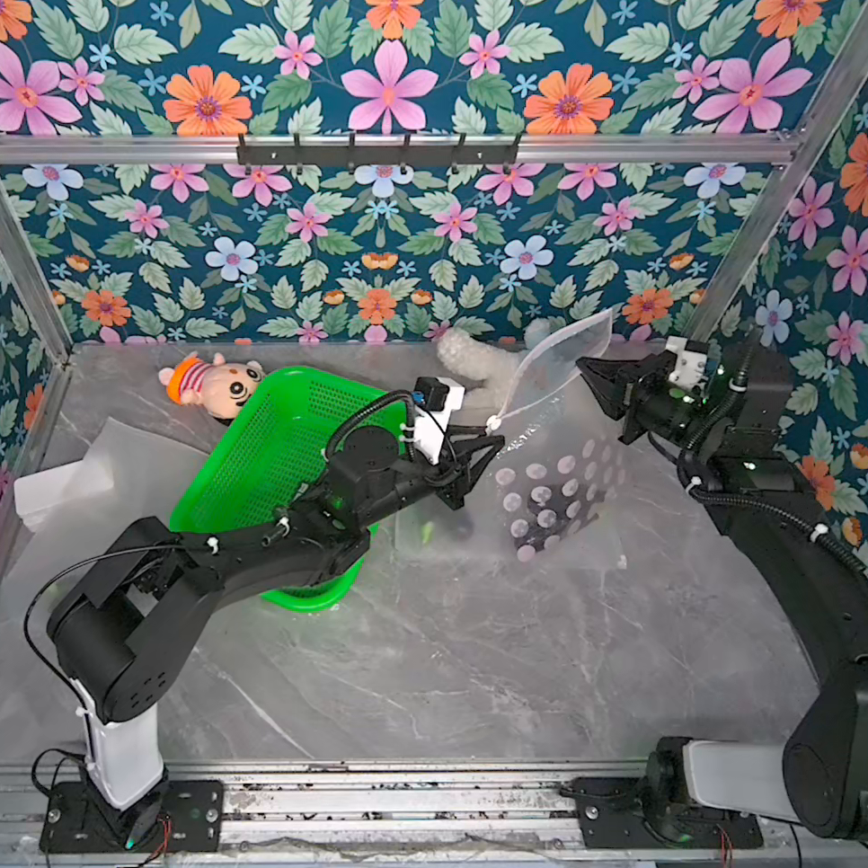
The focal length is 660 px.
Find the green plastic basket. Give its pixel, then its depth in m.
(271, 445), 1.060 m
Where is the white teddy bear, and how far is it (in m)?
(472, 363), 1.069 m
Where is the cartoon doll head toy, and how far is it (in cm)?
(225, 390), 105.7 cm
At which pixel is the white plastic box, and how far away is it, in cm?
(34, 495), 96.9 cm
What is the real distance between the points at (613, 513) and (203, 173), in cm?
79.8
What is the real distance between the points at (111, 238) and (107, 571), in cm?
72.5
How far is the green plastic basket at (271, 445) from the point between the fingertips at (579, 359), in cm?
49.5
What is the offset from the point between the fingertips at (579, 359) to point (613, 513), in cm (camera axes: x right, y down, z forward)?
11.5, 21.4, 17.9
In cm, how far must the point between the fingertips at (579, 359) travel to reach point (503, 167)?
32.7
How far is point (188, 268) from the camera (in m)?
1.135
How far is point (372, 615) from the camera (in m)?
0.911
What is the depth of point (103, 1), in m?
0.809
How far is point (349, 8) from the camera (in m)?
0.815
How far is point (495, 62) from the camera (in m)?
0.872
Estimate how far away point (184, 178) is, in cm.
100.2
